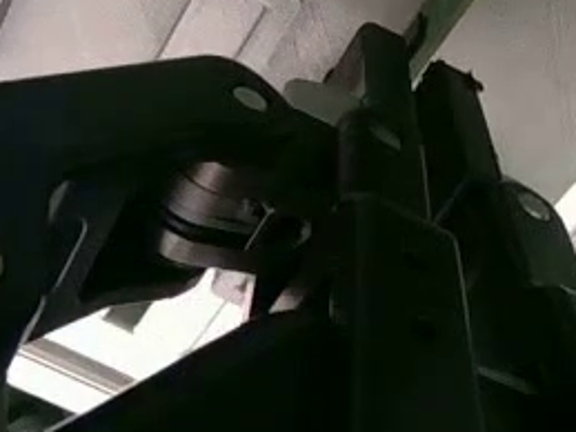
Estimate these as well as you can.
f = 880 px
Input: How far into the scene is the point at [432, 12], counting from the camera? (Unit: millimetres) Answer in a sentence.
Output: That's 160 millimeters.
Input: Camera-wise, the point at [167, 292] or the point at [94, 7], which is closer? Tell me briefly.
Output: Looks like the point at [167, 292].
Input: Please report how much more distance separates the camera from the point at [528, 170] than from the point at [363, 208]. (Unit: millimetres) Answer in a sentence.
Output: That's about 86 millimeters.
